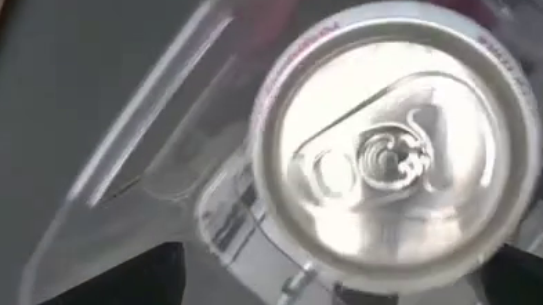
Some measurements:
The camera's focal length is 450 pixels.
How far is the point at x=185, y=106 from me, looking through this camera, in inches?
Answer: approximately 9.1 in
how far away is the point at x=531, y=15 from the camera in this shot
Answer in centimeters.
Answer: approximately 18.8 cm
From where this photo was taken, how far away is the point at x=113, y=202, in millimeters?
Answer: approximately 249 mm
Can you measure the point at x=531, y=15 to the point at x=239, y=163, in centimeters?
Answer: approximately 14.8 cm
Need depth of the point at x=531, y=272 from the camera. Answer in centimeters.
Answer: approximately 8.5 cm
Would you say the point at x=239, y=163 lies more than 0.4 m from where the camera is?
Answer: nope
